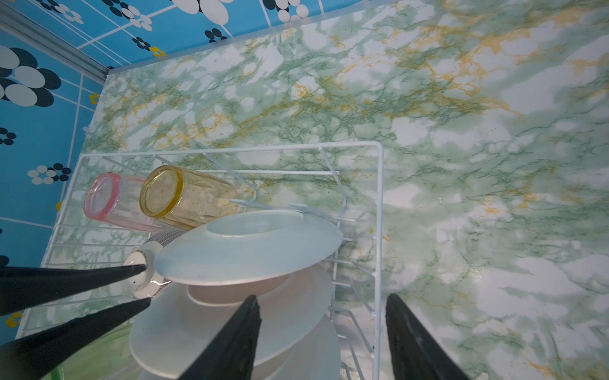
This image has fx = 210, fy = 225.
- Check the distance from my fingertips to the pink tumbler. In centimeters, please.
= 34.0
- How far apart are the jaw tips and the plate at x=254, y=246 in centimeters?
= 9.0
